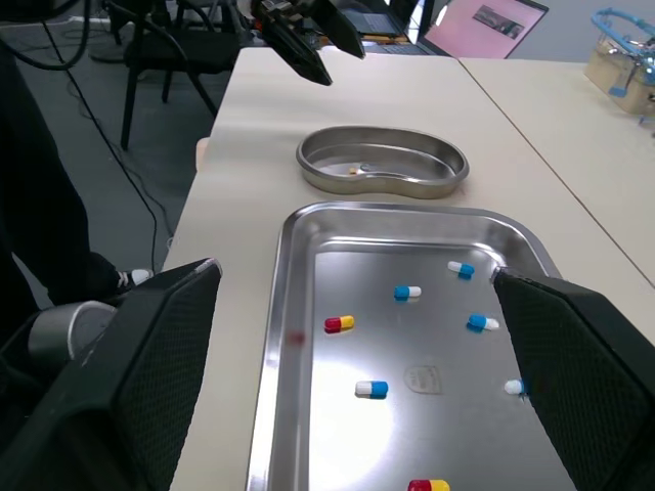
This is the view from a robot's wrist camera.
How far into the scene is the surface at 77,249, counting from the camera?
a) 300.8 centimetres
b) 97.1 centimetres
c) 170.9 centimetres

b) 97.1 centimetres

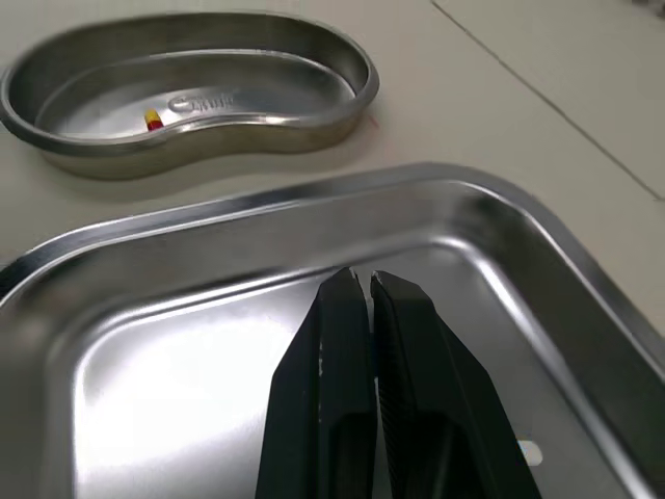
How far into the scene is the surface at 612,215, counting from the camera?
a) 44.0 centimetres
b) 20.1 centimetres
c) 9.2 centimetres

b) 20.1 centimetres

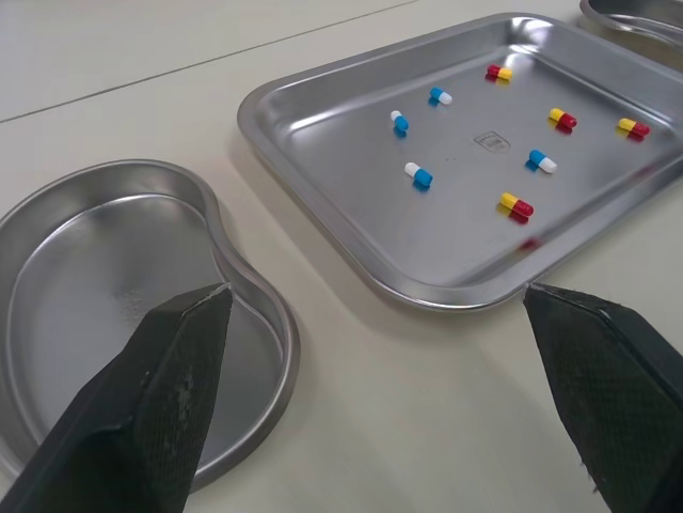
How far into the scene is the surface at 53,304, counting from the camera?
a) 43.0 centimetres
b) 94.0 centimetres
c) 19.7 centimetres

c) 19.7 centimetres

